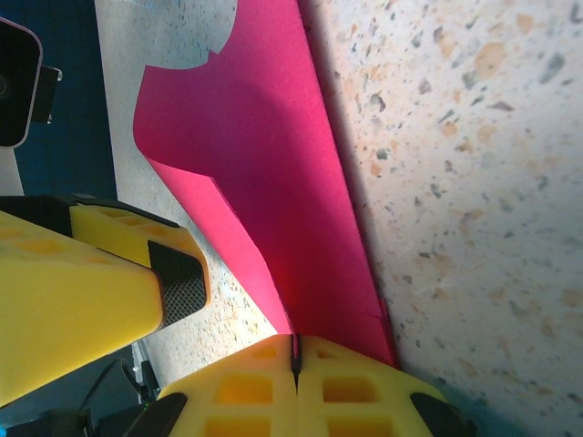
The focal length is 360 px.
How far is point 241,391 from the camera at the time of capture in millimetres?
71

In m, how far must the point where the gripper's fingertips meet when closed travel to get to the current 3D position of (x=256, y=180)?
0.054

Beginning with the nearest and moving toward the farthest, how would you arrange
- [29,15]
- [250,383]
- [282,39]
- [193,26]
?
1. [250,383]
2. [282,39]
3. [193,26]
4. [29,15]

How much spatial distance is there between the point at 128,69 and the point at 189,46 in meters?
0.206

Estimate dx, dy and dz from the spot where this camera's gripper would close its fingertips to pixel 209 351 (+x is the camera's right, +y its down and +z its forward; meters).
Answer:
(-0.050, 0.041, 0.115)

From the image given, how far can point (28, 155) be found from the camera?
55.6 cm

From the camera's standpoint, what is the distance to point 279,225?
4.18 inches

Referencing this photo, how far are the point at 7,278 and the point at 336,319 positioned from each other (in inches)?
2.94

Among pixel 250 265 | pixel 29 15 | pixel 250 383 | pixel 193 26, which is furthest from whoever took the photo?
pixel 29 15

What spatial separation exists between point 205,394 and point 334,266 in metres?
0.041

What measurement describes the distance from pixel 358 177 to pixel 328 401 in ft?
0.154

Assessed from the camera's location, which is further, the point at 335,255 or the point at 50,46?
the point at 50,46

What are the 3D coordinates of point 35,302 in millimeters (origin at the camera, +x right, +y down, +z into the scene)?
(-57, 18, 78)

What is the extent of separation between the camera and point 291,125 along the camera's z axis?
0.096 metres

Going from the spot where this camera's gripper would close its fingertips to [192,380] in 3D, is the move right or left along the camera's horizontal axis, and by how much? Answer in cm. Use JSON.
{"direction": "left", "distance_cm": 2.0}

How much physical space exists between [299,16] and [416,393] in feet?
0.286

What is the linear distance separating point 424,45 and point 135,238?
99mm

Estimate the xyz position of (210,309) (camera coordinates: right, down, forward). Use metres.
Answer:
(-0.045, 0.048, 0.196)

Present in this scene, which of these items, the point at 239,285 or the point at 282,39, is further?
the point at 239,285

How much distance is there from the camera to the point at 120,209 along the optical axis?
140 mm

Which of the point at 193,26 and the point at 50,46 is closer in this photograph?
the point at 193,26

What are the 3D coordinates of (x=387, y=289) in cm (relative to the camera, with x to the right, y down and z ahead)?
(2.0, 1.5, 7.7)

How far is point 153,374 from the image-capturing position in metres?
0.464

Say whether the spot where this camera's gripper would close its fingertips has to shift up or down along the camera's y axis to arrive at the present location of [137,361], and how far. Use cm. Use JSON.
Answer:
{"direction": "down", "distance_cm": 18.6}

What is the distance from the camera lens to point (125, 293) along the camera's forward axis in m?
0.087

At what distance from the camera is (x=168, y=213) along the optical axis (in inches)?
10.30

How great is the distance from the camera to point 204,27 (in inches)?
5.96
